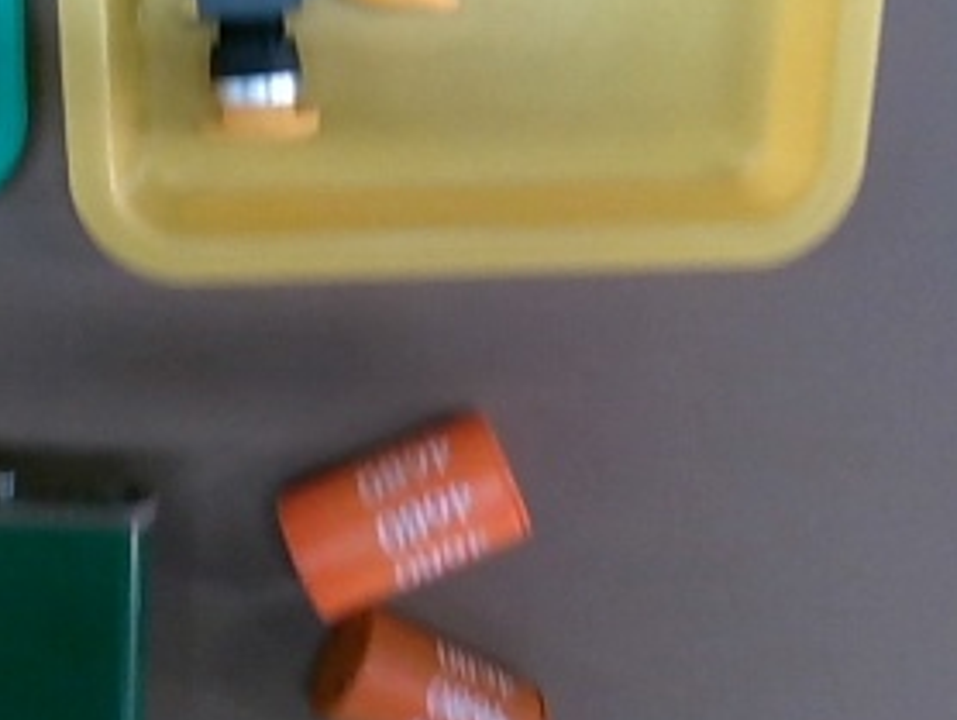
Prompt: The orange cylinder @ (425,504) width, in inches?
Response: About 1.9 in, judging by the image.

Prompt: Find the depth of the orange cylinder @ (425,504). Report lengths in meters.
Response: 0.466 m from the camera.

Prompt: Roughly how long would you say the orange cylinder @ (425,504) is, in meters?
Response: close to 0.081 m

